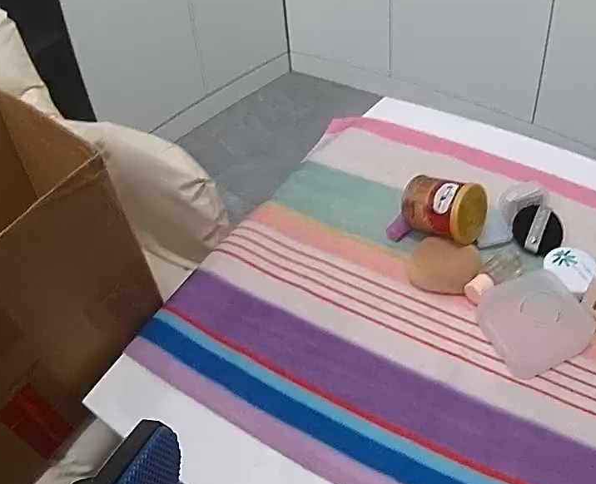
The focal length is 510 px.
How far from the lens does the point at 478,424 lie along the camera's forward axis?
34.2 cm

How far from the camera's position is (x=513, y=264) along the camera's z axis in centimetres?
42.1

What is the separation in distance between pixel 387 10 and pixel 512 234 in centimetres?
111.3

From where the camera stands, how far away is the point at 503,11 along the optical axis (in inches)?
43.89

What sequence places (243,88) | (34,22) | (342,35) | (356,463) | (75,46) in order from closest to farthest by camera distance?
(356,463)
(34,22)
(75,46)
(342,35)
(243,88)

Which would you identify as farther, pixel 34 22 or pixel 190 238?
pixel 34 22

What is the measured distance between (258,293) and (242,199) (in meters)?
0.856

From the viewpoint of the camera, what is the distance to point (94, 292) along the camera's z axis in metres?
0.398

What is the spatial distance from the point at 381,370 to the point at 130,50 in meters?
1.199

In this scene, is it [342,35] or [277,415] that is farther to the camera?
[342,35]

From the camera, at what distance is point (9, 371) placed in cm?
34.8

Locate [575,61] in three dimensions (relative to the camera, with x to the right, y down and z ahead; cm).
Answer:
(65.0, -45.6, 105.5)

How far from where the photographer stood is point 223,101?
161.8cm

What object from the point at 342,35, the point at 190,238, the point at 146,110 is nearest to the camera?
the point at 190,238

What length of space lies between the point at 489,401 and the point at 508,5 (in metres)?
1.091

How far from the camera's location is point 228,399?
0.388m

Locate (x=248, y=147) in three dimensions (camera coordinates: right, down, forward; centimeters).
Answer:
(-14.6, -27.0, 145.3)

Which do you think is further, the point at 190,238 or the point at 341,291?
the point at 190,238

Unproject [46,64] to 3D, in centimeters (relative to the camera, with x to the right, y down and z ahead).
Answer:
(-63.2, -43.6, 110.1)

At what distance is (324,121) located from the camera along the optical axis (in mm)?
1503

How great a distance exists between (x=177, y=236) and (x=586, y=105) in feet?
3.482

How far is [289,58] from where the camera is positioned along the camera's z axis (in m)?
1.751

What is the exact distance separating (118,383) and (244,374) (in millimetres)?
114
